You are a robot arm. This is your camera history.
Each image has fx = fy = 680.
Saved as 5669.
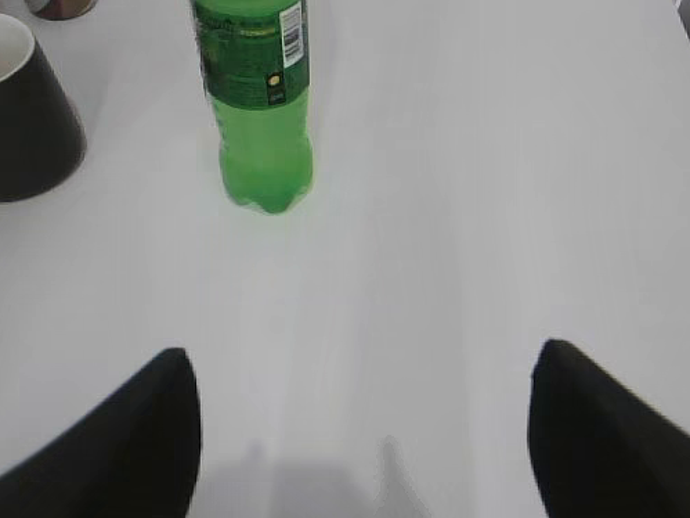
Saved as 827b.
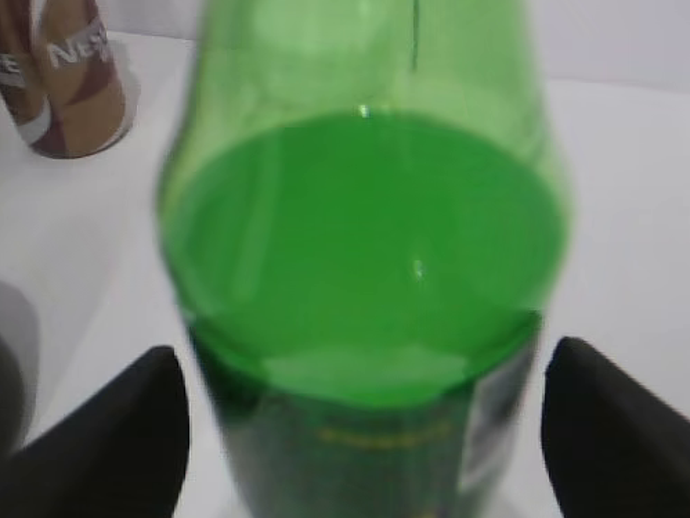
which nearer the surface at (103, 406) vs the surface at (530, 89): The surface at (103, 406).
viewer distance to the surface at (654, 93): 362 mm.
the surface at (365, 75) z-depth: 369 mm.
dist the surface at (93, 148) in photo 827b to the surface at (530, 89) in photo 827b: 229 mm.
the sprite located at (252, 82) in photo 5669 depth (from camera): 357 mm.
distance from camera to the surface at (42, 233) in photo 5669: 432 mm.
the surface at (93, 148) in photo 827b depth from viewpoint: 344 mm.
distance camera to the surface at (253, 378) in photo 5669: 374 mm.
